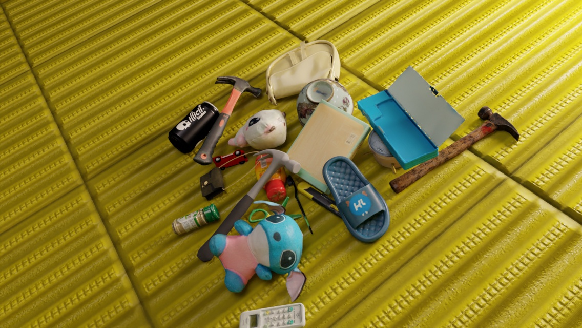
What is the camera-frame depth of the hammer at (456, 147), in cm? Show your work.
Edge pixels: (389, 183), (516, 128)
True span across the line of sight ≈ 32.6 cm
Apparent span = √((516 - 389)² + (183 - 128)²) = 138 px
Focal length ≈ 470 px
Depth = focal length · true span / apparent span = 470 · 32.6 / 138 = 111.0 cm
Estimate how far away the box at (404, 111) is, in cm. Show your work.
Edge pixels: (383, 90), (436, 156)
True span across the line of sight ≈ 20.1 cm
Apparent span = √((436 - 383)² + (156 - 90)²) = 85 px
Depth = focal length · true span / apparent span = 470 · 20.1 / 85 = 111.1 cm
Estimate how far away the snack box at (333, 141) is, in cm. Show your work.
Edge pixels: (347, 112), (304, 180)
True span across the line of sight ≈ 19.6 cm
Apparent span = √((347 - 304)² + (180 - 112)²) = 80 px
Depth = focal length · true span / apparent span = 470 · 19.6 / 80 = 115.2 cm
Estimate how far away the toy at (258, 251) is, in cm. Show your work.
Edge pixels: (254, 201), (293, 301)
True span across the line of sight ≈ 22.7 cm
Apparent span = √((293 - 254)² + (301 - 201)²) = 107 px
Depth = focal length · true span / apparent span = 470 · 22.7 / 107 = 99.7 cm
